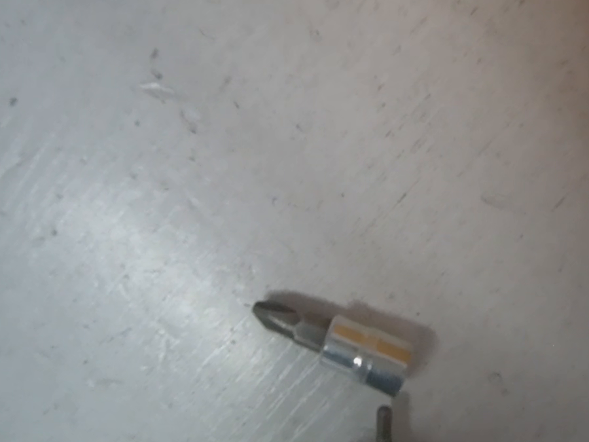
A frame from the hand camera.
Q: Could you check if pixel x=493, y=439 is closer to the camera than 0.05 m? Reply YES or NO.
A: NO
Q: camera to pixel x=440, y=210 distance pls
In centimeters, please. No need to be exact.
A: 9
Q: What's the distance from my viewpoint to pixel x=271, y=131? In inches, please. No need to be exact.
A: 3
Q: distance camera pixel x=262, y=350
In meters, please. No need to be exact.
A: 0.09
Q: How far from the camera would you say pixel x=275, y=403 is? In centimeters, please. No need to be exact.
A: 9
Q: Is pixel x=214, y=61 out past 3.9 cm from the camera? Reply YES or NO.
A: YES
